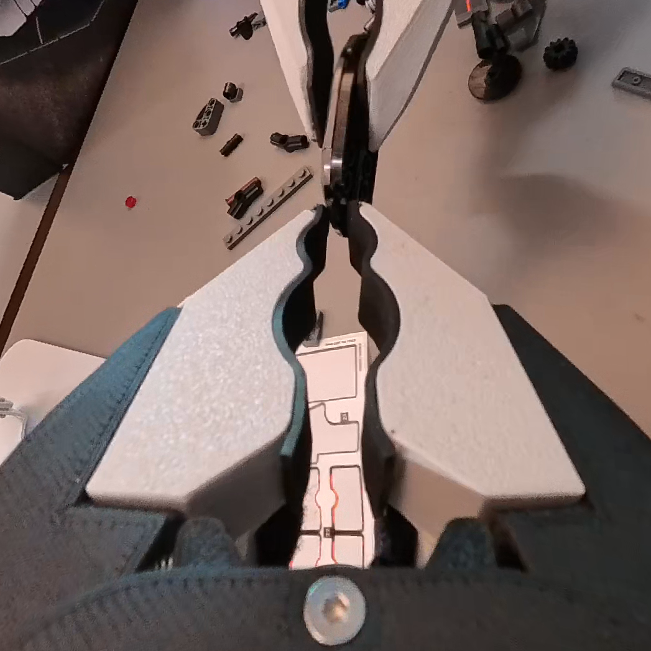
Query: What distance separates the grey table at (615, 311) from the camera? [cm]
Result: 17 cm
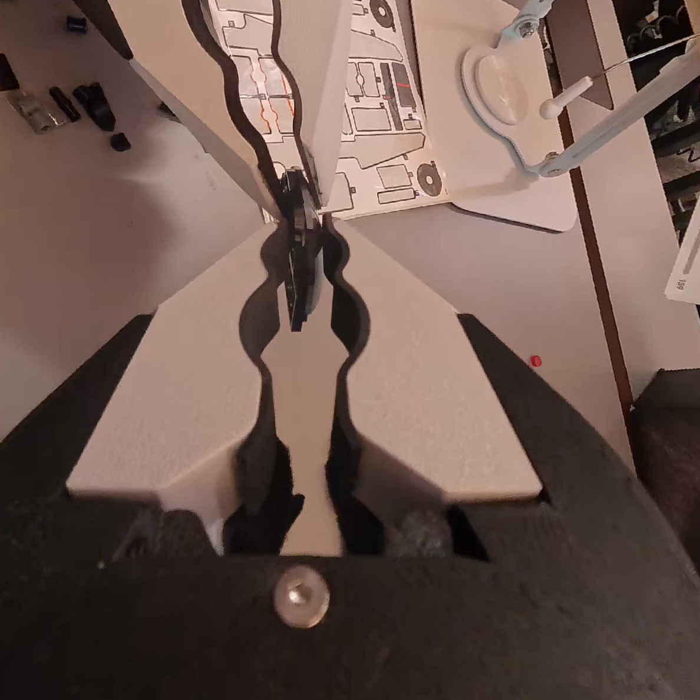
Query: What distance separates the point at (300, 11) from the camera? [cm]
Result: 11 cm
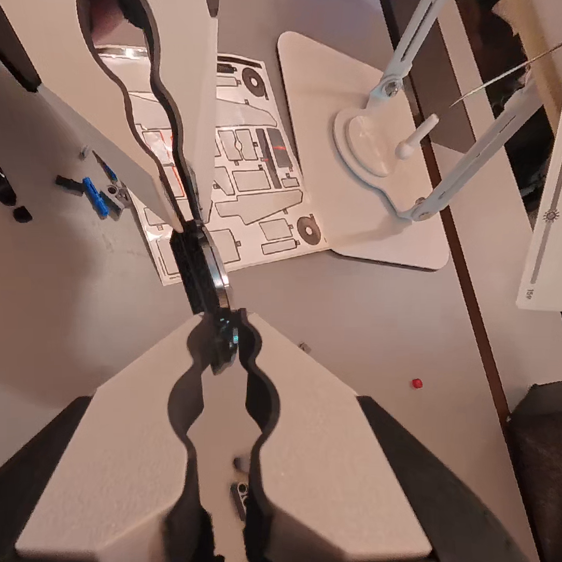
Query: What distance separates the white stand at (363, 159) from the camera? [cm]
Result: 41 cm
